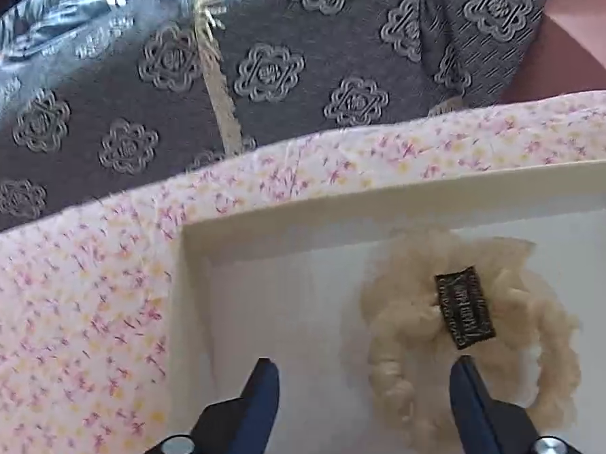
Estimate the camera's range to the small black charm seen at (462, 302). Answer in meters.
0.135
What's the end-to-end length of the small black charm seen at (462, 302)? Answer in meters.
0.024
